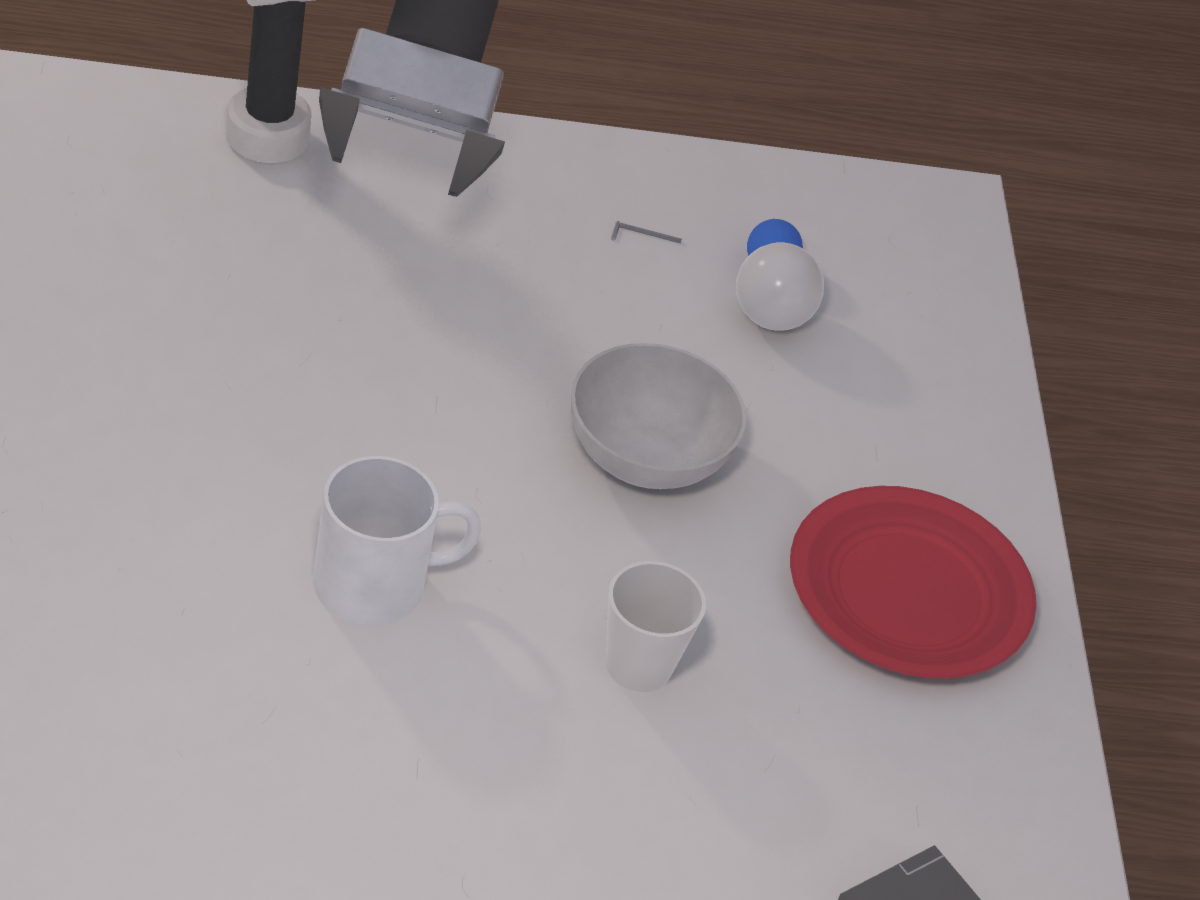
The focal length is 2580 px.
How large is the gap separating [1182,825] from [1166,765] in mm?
78

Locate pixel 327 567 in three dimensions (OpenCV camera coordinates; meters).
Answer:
(-0.193, 0.083, 1.827)

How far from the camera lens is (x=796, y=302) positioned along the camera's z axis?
2090mm

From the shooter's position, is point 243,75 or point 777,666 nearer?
point 777,666

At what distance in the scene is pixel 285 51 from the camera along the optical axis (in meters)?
2.108

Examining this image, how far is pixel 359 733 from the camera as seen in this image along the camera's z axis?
1781 millimetres

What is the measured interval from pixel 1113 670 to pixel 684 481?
1040 millimetres

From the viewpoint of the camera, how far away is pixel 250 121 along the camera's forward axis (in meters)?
2.157

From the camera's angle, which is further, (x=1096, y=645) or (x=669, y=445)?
(x=1096, y=645)

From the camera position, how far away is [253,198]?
214.4cm

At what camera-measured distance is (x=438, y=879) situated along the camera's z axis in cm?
170.9

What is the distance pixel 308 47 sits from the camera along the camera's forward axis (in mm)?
3353

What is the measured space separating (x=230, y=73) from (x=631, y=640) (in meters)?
1.685

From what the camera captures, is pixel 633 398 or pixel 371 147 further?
pixel 371 147

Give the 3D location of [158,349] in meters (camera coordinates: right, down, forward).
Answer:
(-0.343, -0.078, 2.005)

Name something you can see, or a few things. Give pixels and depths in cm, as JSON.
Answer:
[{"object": "plate", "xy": [913, 582], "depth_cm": 196.1}, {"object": "bowl", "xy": [656, 415], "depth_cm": 203.7}]

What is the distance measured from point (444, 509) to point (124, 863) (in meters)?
0.339

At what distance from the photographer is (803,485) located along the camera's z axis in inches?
79.47
